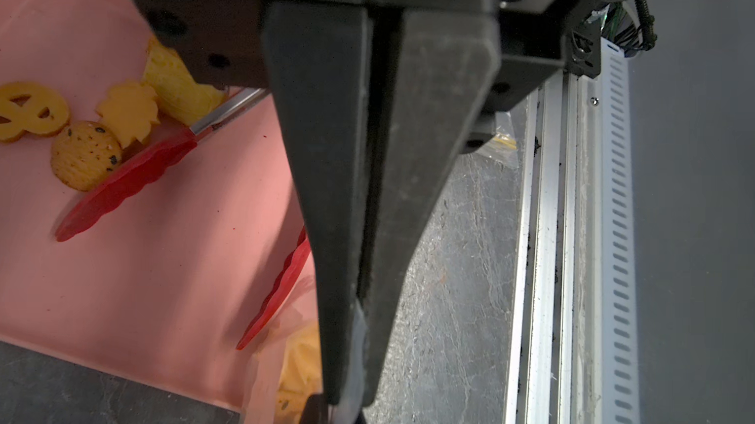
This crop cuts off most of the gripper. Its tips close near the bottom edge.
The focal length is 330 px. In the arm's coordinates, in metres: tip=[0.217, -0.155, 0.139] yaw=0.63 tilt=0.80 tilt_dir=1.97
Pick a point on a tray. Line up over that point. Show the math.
Tray: at (6, 256)
Going straight down, the gripper lands at: (284, 370)
Gap right in the picture: about -0.163 m
Gap up in the picture: about 0.061 m
Picture right, in the arm's axes = (cos(yaw), sin(yaw)) = (cos(0.63), sin(0.63)) = (0.808, 0.589)
Picture up, in the arm's axes = (-sin(yaw), cos(yaw)) = (-0.589, 0.808)
Move = gap right * picture right + gap up * picture up = -0.163 * (0.808, 0.589) + 0.061 * (-0.589, 0.808) = (-0.168, -0.047) m
Target = tip + move = (0.217, -0.155) + (-0.168, -0.047) = (0.049, -0.202) m
Distance to move = sqrt((-0.168)^2 + (-0.047)^2) = 0.174 m
Lined up before moving (within 0.02 m)? 0.174 >= 0.02, so no
